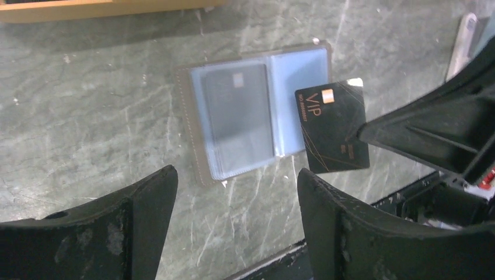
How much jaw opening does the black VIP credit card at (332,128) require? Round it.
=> Looks like 5 centimetres.
